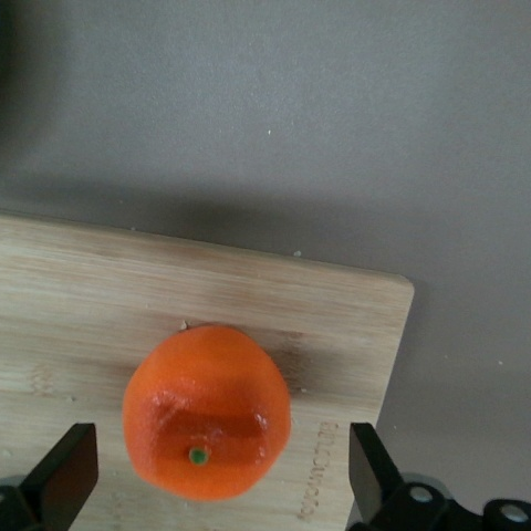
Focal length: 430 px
For a straight-on approach to the cutting board at (50, 310), shift the end effector 0.088 m left and 0.039 m up.
The forward offset of the cutting board at (50, 310) from the gripper's fingertips along the gripper's axis is 0.048 m.
In image space, the end effector points at the orange at (207, 398) after moving up.
